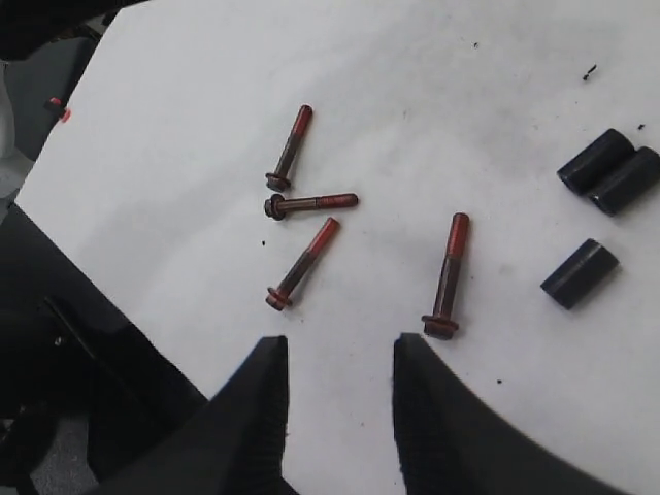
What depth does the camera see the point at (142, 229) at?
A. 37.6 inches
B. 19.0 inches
B
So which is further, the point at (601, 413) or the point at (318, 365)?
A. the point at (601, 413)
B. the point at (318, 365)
B
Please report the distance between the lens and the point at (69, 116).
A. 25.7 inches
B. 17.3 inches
A
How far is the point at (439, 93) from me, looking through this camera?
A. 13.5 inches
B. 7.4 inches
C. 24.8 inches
A
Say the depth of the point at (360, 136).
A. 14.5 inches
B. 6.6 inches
A
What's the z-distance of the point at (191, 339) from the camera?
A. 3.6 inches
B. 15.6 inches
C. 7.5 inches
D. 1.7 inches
B
